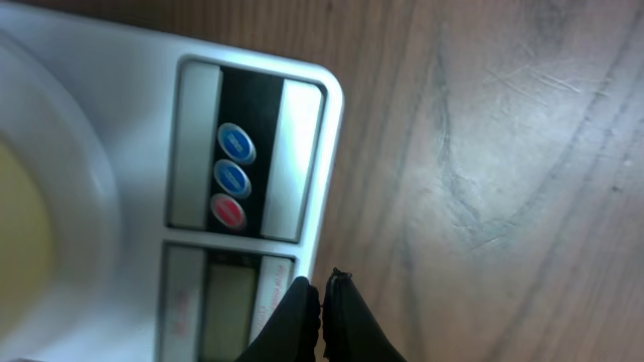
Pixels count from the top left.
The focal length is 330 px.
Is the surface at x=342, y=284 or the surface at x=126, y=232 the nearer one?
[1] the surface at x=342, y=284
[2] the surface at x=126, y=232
1
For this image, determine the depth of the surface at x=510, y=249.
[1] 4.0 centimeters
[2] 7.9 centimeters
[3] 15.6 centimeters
3
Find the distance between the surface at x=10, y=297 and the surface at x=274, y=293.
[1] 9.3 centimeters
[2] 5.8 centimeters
1
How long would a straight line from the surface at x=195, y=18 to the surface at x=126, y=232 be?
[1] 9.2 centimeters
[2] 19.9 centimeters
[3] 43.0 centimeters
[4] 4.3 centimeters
1
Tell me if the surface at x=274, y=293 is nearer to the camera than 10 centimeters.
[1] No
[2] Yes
1
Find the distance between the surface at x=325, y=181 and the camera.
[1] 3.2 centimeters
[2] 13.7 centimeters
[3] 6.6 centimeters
2
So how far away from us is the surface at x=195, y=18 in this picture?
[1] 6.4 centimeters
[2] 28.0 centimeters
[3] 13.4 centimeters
3
